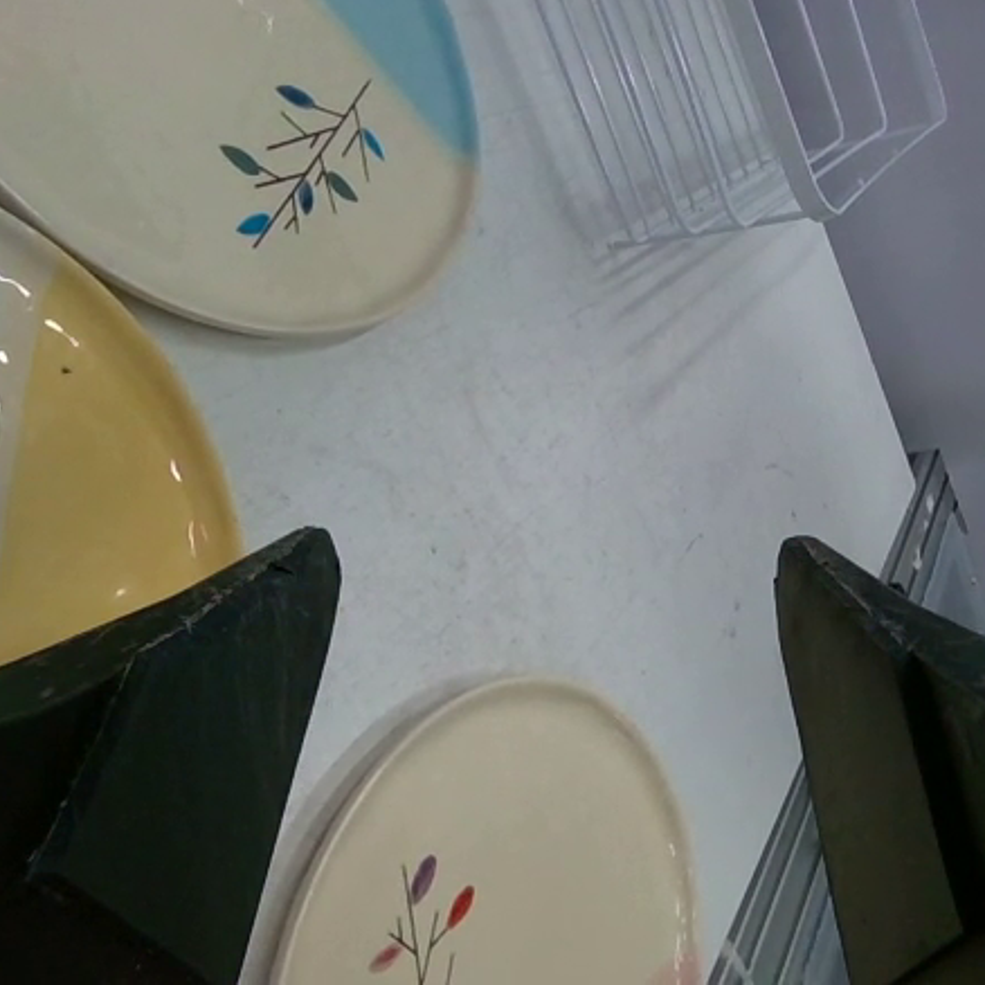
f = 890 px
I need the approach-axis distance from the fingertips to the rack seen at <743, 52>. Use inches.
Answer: 10.4 in or so.
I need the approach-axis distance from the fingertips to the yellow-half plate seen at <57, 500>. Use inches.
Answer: 1.8 in or so.
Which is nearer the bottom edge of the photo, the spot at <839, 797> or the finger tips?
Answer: The spot at <839, 797> is closer to the bottom edge than the finger tips.
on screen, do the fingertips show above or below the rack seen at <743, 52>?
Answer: The fingertips appear below the rack seen at <743, 52> in the image.
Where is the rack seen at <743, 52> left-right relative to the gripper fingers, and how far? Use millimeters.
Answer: Just about 67 mm to the right.
